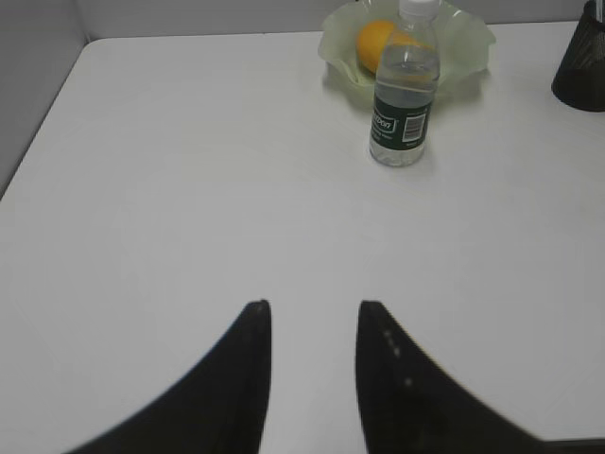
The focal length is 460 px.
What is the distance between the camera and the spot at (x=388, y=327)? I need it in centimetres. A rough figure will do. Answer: Somewhere near 10cm.
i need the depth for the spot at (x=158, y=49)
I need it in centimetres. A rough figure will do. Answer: Its depth is about 67cm.
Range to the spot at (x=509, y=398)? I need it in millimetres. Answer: 335mm or so.
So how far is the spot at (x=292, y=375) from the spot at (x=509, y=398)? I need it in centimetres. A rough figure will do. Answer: Best guess: 16cm.
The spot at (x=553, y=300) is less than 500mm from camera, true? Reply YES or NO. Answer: YES
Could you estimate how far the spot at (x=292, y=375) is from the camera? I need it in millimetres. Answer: 350mm from the camera.
